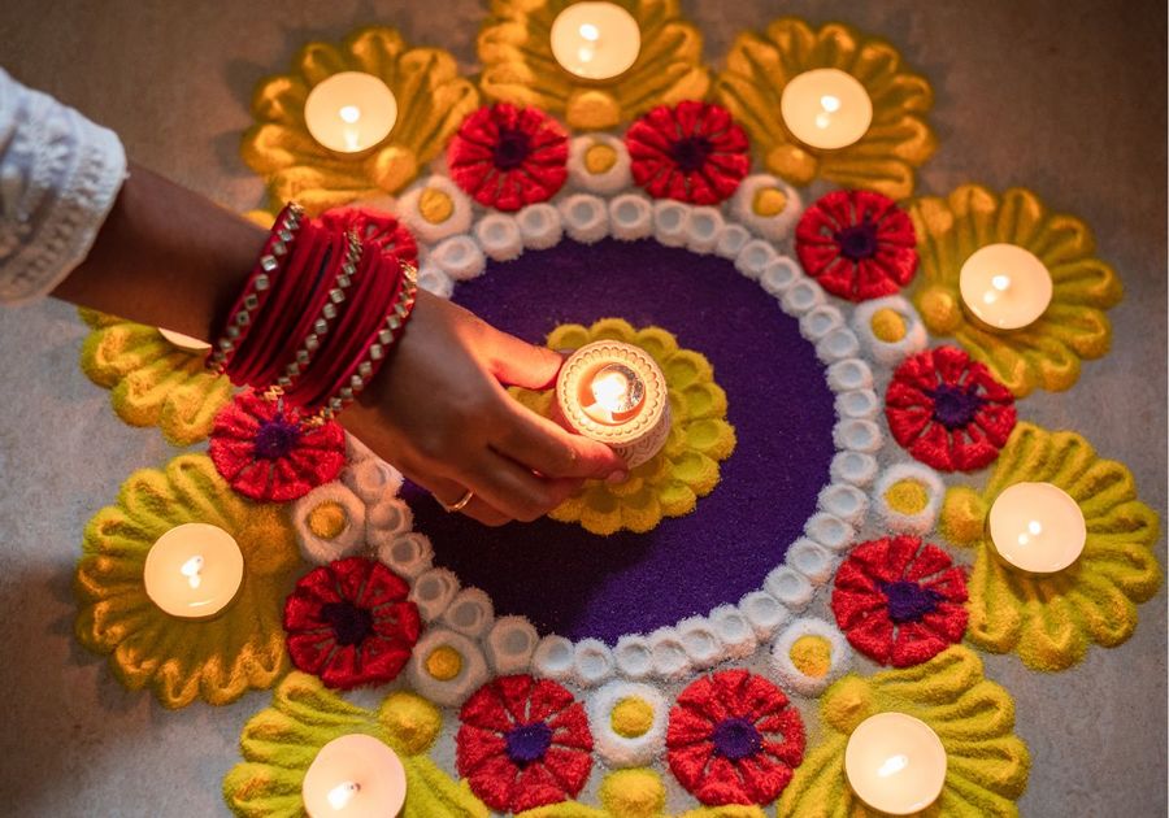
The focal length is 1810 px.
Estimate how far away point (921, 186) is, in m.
0.768
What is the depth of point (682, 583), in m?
0.700
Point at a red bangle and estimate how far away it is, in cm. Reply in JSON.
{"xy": [256, 286], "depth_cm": 58.8}
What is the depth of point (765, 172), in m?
0.766
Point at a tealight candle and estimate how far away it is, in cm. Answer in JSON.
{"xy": [616, 399], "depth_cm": 68.0}
